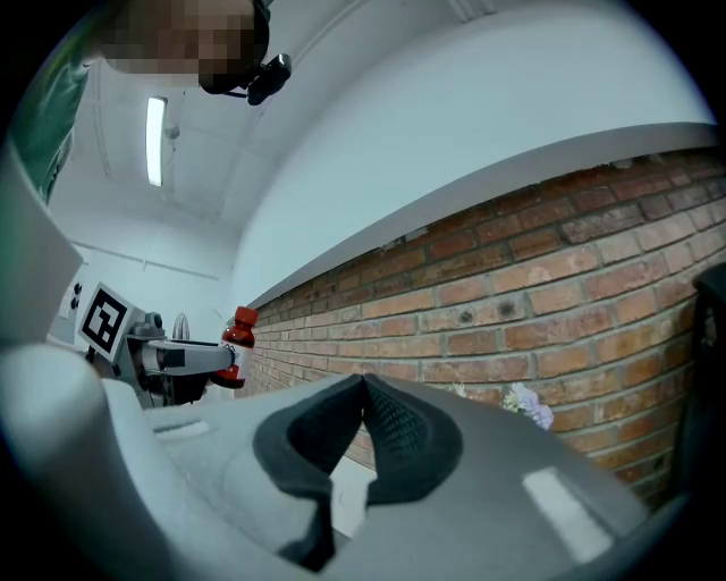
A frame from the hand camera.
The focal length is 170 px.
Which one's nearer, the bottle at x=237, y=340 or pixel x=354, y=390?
Pixel x=354, y=390 is nearer the lens.
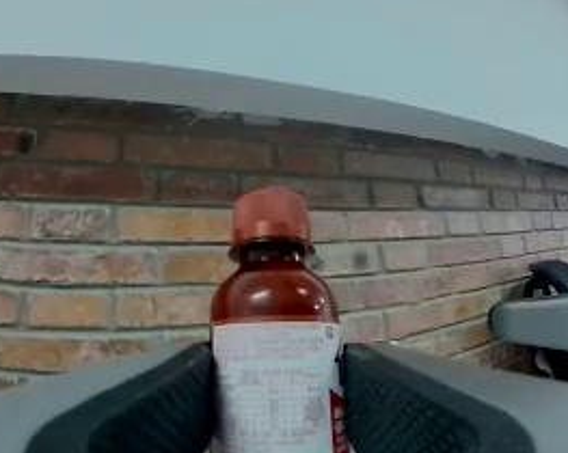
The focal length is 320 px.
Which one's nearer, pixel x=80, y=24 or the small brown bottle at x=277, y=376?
The small brown bottle at x=277, y=376 is nearer the lens.
